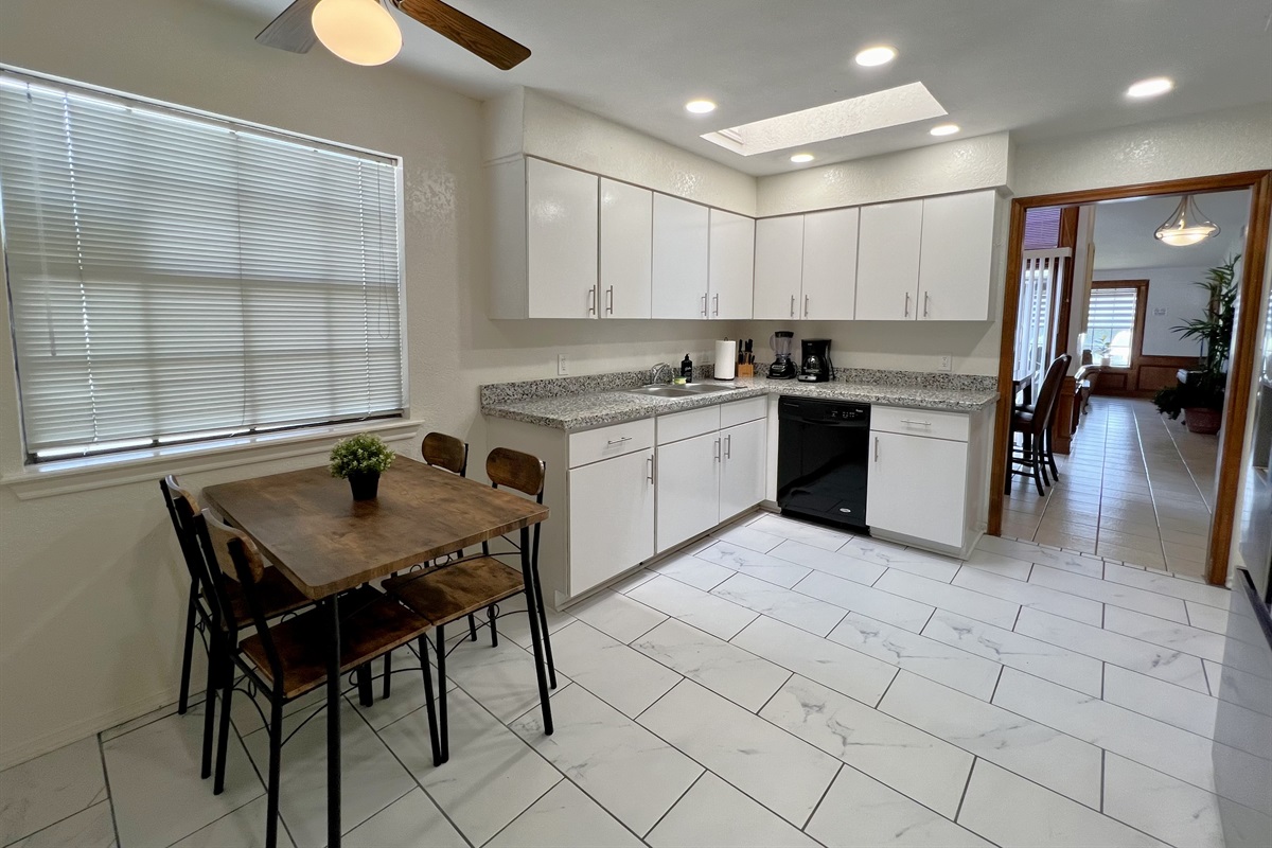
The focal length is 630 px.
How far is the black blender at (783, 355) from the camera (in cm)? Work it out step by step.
Endpoints: (781, 330), (781, 379)
Actual span ≈ 35.5 cm
Apparent span = 379 - 330 = 49 px
Distance from the camera = focal length · actual span / apparent span = 630 · 35.5 / 49 = 456.4 cm
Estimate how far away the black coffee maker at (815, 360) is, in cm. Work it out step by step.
Endpoints: (815, 339), (815, 382)
Actual span ≈ 30.3 cm
Apparent span = 382 - 339 = 43 px
Distance from the camera = focal length · actual span / apparent span = 630 · 30.3 / 43 = 443.9 cm
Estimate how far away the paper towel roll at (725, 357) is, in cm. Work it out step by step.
Endpoints: (726, 339), (724, 380)
Actual span ≈ 29.0 cm
Apparent span = √((726 - 724)² + (380 - 339)²) = 41 px
Distance from the camera = focal length · actual span / apparent span = 630 · 29.0 / 41 = 445.6 cm
